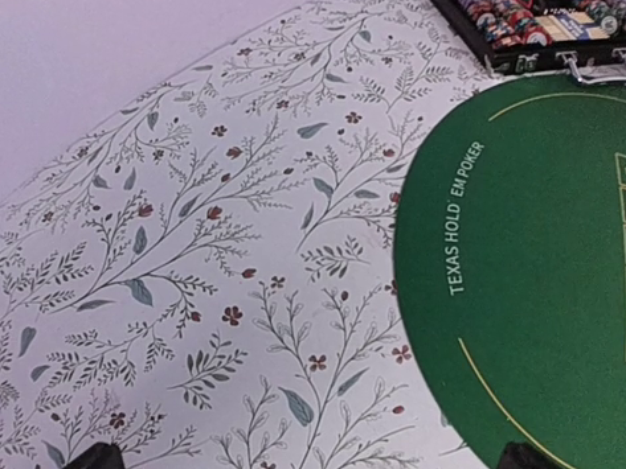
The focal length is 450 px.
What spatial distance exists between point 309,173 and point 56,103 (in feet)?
1.012

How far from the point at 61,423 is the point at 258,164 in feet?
0.982

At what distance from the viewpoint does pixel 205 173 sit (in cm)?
43.5

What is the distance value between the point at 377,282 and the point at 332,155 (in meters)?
0.140

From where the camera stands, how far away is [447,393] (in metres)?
0.297

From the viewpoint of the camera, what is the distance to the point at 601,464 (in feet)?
0.816

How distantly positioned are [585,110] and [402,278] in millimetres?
299

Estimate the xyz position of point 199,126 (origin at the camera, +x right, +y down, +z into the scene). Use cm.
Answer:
(-12.5, -11.9, 47.6)

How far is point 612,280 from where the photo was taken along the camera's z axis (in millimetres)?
321

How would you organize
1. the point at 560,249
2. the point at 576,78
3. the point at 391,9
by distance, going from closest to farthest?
the point at 560,249
the point at 576,78
the point at 391,9

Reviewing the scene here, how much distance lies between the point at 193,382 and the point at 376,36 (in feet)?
1.476

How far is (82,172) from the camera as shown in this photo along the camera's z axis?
46.5 centimetres

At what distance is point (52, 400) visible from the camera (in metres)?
0.326

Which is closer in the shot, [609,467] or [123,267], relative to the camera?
[609,467]

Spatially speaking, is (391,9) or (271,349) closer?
(271,349)

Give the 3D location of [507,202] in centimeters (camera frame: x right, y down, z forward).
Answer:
(17.2, -2.9, 37.4)

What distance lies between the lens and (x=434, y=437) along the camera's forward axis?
0.282 meters

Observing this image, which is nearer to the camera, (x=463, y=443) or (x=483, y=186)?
(x=463, y=443)

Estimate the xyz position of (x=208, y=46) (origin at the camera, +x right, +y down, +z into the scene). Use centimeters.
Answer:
(-13.6, -24.6, 54.5)

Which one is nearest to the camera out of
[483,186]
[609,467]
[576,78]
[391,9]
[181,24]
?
[609,467]

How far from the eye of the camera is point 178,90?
1.698ft

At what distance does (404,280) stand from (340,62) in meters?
0.289

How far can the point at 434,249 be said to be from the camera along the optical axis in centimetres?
36.0
